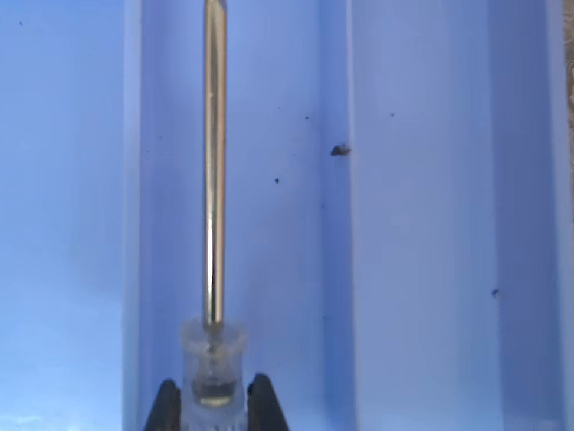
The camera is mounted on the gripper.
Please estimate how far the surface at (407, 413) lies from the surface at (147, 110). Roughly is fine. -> About 0.12 meters apart.
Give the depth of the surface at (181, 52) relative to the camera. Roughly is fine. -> It's about 0.12 meters away.
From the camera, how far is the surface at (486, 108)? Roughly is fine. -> Roughly 0.15 meters.
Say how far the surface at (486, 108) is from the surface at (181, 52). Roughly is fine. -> It's about 0.10 meters.
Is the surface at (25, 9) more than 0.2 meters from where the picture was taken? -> No.
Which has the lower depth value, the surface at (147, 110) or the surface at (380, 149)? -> The surface at (147, 110), it seems.
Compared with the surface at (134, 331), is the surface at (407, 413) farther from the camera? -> Yes.
